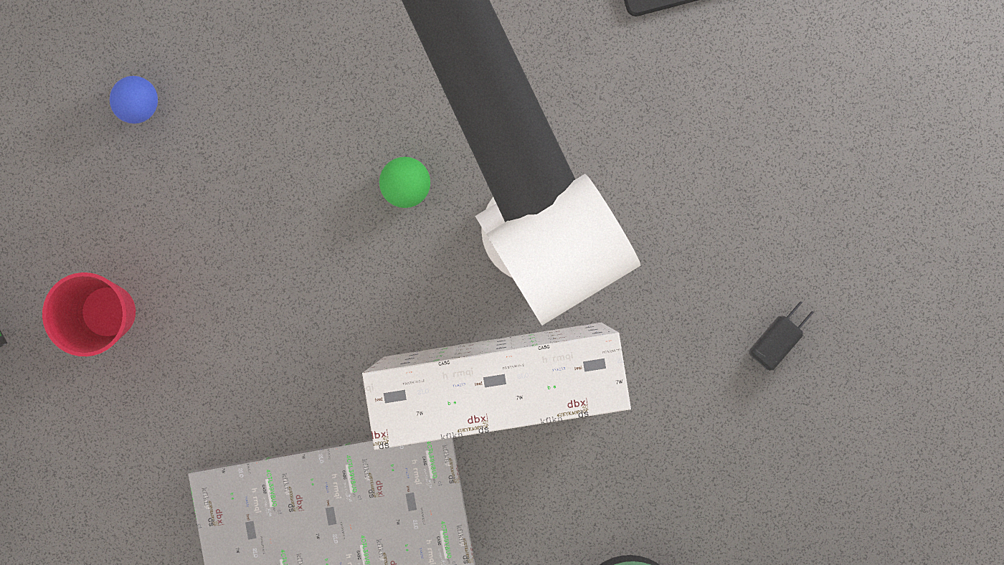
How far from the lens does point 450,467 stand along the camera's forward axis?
174.4cm

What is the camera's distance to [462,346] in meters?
1.713

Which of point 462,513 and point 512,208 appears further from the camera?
point 462,513

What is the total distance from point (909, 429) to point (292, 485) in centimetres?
52.2

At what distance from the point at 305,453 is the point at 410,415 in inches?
10.72

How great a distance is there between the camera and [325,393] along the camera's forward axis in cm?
177.1

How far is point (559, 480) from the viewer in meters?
1.771

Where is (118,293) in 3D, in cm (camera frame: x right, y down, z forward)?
(-30.6, 0.9, 167.1)

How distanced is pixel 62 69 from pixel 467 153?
1.147ft

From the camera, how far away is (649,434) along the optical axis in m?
1.771

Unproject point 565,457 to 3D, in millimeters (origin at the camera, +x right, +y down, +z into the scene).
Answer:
(54, 148, 1771)

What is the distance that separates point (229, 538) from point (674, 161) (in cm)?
48.9

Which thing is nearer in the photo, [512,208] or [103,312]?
[512,208]

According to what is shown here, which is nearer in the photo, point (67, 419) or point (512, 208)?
point (512, 208)

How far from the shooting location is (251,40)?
1.769 m

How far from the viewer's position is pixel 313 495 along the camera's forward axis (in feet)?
5.724

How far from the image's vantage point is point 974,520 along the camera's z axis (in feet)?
5.811
